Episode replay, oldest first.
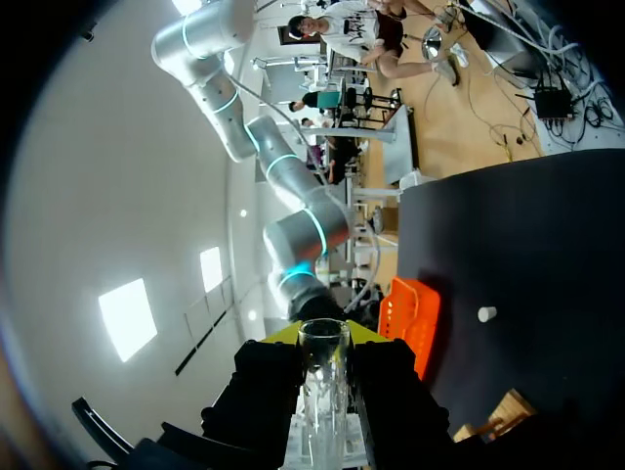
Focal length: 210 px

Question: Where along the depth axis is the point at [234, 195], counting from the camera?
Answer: 3.65 metres

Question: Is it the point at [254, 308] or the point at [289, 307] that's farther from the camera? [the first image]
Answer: the point at [254, 308]

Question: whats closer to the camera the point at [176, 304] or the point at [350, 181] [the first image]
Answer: the point at [350, 181]

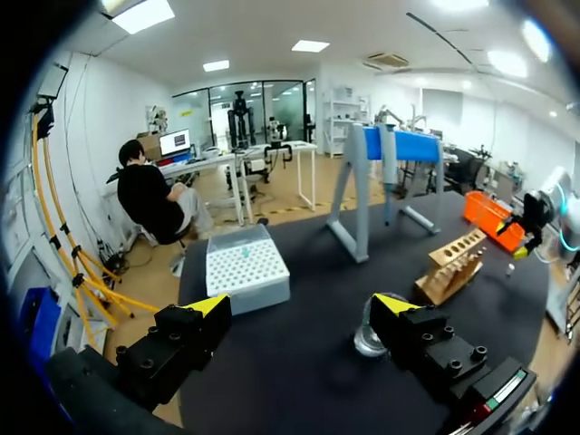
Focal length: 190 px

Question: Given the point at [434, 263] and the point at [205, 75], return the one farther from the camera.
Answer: the point at [205, 75]

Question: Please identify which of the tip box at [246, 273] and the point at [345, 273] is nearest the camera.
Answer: the tip box at [246, 273]

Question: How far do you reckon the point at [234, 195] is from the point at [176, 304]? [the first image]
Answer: 2.38 metres

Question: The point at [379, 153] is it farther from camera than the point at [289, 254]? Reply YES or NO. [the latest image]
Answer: NO

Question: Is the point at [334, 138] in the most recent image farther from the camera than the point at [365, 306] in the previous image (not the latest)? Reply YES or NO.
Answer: YES

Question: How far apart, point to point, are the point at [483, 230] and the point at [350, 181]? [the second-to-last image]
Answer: 1.45 metres

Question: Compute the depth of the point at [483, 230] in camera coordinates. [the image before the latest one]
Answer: 0.26 metres

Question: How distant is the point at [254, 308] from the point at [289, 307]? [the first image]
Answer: 4.94 metres

